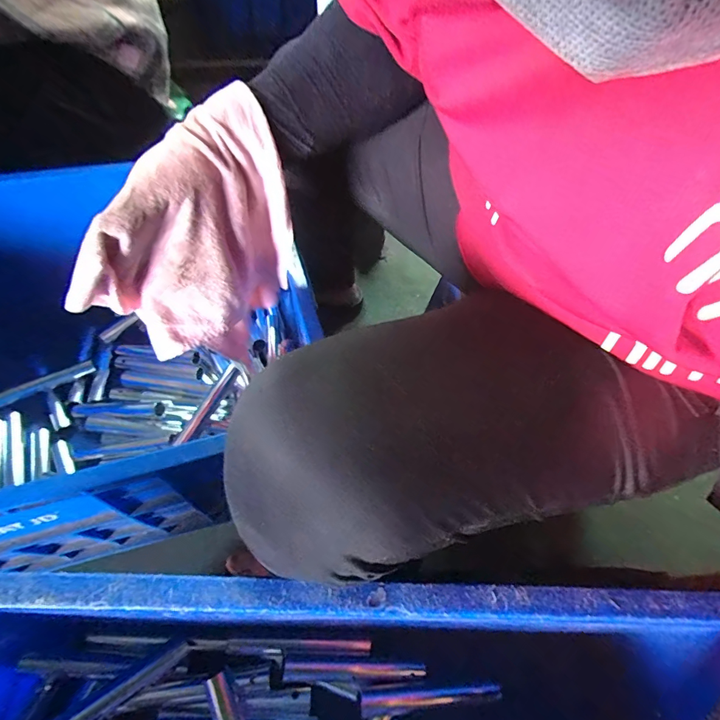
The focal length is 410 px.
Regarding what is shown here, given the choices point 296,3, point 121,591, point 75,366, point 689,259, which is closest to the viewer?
point 689,259

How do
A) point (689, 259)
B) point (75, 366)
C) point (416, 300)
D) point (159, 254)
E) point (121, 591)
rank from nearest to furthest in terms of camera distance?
point (689, 259) → point (121, 591) → point (159, 254) → point (75, 366) → point (416, 300)

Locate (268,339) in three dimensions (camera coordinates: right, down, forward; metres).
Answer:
(-0.138, -0.032, 0.618)

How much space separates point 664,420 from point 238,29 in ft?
4.842

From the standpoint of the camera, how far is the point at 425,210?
446mm

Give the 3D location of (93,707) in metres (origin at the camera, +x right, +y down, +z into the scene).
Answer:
(-0.218, 0.284, 0.335)

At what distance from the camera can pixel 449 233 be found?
0.443 metres

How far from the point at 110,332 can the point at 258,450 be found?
1.738 feet

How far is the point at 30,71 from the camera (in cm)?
38.6

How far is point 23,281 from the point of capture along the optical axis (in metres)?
0.598

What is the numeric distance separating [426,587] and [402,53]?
1.285ft

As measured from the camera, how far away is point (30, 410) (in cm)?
57.8

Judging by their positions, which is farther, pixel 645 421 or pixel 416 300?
pixel 416 300

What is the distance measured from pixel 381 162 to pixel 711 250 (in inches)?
14.76

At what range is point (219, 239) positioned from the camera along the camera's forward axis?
1.232ft

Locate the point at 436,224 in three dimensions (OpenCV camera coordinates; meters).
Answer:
(0.083, -0.148, 0.447)

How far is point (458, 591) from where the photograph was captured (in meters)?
0.242

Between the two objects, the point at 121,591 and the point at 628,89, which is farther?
the point at 121,591

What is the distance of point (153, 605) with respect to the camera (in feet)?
0.748

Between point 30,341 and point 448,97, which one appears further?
point 30,341

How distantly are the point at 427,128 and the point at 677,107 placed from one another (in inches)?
12.58

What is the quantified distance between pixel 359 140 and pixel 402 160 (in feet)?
0.161

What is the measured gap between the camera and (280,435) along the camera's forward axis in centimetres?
23.9
